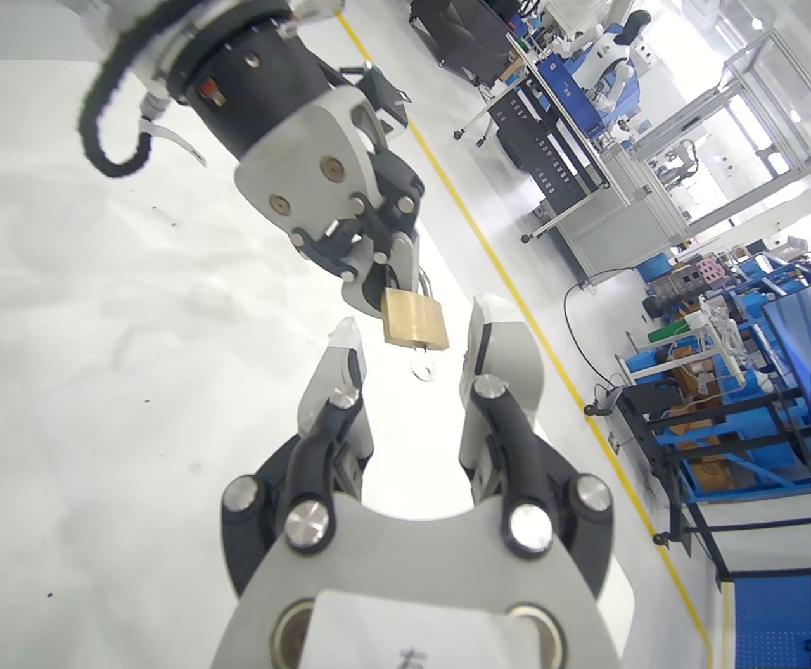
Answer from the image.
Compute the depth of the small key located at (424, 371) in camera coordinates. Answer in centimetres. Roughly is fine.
38

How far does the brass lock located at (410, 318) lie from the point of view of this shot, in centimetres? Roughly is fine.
16

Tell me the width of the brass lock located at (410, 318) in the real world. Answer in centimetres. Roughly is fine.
4

